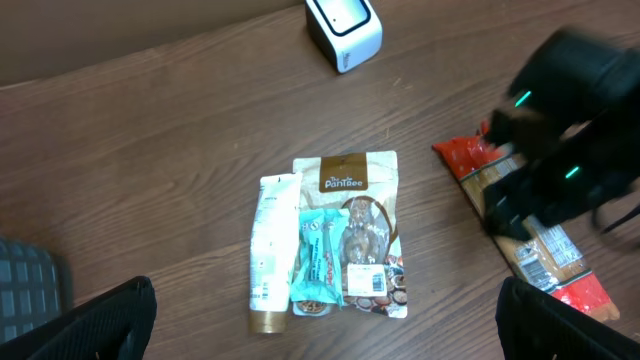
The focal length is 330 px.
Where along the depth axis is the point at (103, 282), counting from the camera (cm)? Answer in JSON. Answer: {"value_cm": 46.4}
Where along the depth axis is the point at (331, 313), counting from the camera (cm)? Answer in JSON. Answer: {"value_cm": 45.0}
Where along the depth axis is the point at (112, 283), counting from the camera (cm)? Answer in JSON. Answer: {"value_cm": 46.3}
